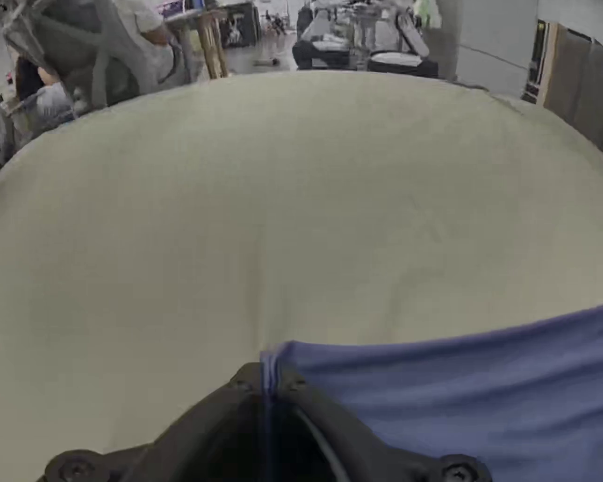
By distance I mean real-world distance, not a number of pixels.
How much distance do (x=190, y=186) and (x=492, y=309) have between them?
10.81 inches

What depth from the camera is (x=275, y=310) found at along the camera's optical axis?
0.15 m

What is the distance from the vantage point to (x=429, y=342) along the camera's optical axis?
0.420 ft

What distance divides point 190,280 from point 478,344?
0.601 feet

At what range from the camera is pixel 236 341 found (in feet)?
0.45

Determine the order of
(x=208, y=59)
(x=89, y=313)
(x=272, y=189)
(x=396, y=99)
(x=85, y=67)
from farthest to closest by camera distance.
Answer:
(x=208, y=59), (x=85, y=67), (x=396, y=99), (x=272, y=189), (x=89, y=313)

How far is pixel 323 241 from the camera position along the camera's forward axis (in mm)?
189

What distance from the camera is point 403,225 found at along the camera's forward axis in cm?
20.1

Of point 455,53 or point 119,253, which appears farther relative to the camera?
point 455,53

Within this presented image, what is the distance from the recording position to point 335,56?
9.199ft

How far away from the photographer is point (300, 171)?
25.6cm

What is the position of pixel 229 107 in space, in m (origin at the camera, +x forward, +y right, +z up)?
(0.420, -0.120, 0.237)

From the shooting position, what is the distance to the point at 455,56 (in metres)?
2.11

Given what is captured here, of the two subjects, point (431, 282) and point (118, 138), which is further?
point (118, 138)

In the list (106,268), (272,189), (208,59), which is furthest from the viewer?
(208,59)

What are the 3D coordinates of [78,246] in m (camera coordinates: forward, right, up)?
(0.191, -0.208, -0.002)

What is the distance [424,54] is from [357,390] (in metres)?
3.11

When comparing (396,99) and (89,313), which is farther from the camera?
(396,99)

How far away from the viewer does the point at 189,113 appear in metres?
0.42

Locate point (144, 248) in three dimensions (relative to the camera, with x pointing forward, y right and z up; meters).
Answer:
(0.187, -0.124, -0.005)

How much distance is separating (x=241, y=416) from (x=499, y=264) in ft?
0.67

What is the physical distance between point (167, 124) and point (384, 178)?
0.36 meters

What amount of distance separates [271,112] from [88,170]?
0.970ft
